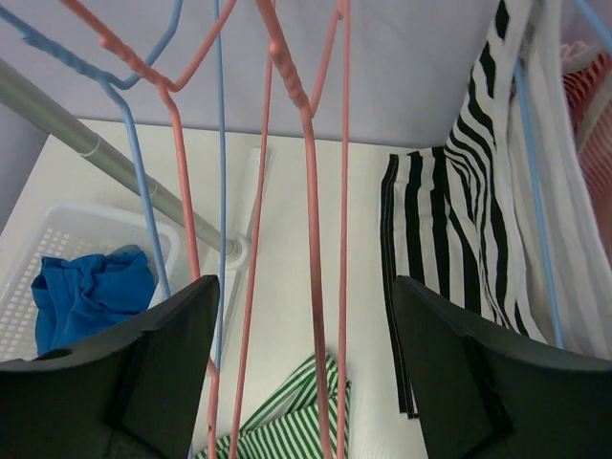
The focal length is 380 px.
I need to move sideways to line up with the striped cloth located at 281,430, and the move is 1.4 inches left.
Projected onto the approach axis, the distance from the fingertips to the striped cloth located at 281,430 comes to 1.4 inches.
